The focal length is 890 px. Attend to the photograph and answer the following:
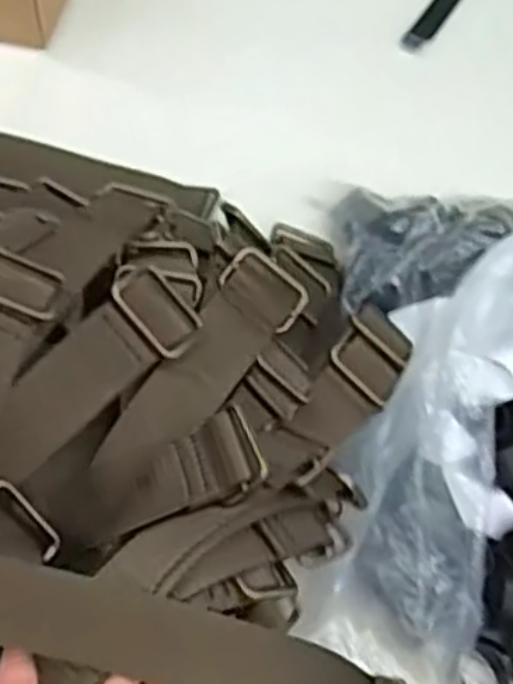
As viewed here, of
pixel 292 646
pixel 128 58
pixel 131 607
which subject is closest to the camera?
pixel 131 607

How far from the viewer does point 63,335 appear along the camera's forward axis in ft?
1.314

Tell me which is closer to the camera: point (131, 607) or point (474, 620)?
point (131, 607)

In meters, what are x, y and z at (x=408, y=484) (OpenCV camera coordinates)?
(0.075, 0.072, 0.443)

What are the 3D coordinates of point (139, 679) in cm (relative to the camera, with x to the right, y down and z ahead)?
(-4.8, 13.7, 34.8)

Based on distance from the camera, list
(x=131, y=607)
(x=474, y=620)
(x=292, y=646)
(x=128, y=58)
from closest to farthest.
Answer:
(x=131, y=607) → (x=292, y=646) → (x=474, y=620) → (x=128, y=58)

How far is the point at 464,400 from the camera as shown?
1.445 feet

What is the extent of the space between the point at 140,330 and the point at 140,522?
8.8 centimetres

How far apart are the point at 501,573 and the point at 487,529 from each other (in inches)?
0.95

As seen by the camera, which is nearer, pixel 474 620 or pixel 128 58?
pixel 474 620

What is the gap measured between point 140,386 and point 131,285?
0.154 ft

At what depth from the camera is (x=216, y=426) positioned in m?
0.392

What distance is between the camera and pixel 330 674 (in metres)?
0.398

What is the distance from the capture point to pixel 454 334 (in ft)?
1.431

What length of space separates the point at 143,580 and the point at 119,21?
526 millimetres

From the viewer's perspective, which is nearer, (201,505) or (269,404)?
(201,505)

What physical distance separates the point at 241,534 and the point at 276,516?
0.020 meters

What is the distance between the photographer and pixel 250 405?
1.419ft

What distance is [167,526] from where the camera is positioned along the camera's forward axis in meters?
0.385

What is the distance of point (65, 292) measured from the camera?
401mm

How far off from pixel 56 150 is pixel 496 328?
1.016ft

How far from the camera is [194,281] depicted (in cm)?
43.7

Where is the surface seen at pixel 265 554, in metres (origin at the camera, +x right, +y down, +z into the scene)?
(0.004, 0.093, 0.381)
